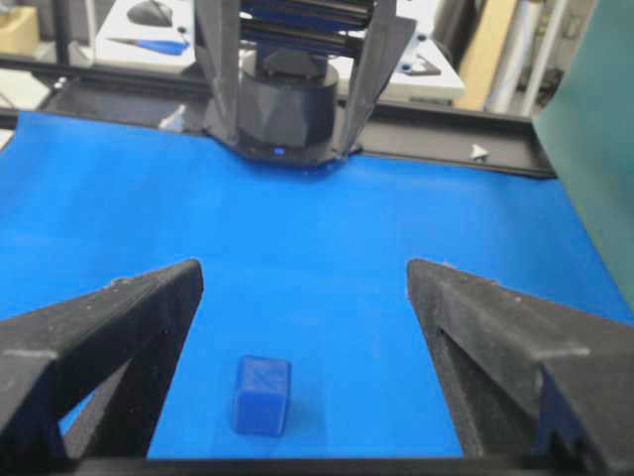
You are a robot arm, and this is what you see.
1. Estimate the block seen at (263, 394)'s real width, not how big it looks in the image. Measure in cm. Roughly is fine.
4 cm
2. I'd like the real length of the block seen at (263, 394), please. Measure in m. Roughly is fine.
0.06 m
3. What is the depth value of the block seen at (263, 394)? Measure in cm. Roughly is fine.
44 cm
